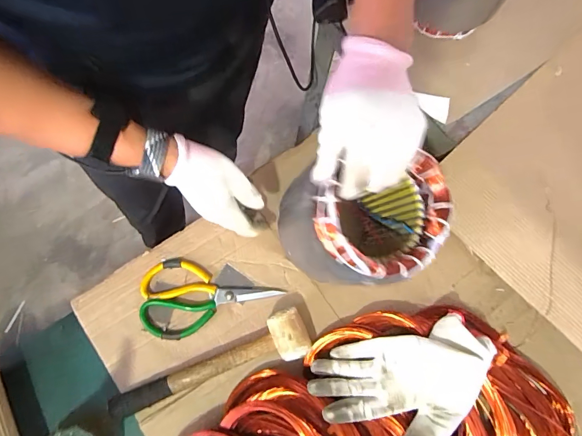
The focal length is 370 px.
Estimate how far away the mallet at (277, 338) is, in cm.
45.1
